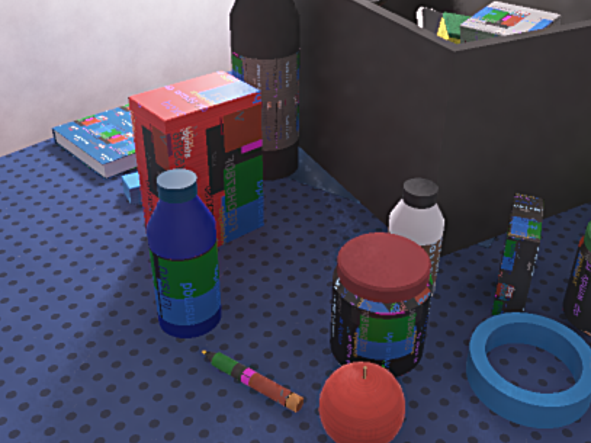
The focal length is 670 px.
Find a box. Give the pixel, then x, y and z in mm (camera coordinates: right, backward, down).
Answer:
(204,144), at (-83, -613, -71)

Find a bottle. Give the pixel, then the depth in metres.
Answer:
(183, 257), 0.533 metres

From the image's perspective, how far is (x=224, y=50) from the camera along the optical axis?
1118mm

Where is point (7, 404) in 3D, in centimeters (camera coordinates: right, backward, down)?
(-21.3, -52.7, 13.5)

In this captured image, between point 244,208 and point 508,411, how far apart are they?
0.320 m

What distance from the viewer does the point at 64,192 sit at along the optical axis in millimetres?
770

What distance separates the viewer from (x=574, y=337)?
0.544 m

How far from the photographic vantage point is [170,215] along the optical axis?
52.3cm

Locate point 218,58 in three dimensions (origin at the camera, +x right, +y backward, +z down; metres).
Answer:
(-0.129, -1.116, -0.273)

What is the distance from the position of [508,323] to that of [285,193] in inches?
12.09

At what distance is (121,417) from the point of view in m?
0.516

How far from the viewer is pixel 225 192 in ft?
2.158

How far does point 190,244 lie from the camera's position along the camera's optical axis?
528mm

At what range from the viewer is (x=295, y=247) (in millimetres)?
685

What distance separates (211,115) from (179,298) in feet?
0.540
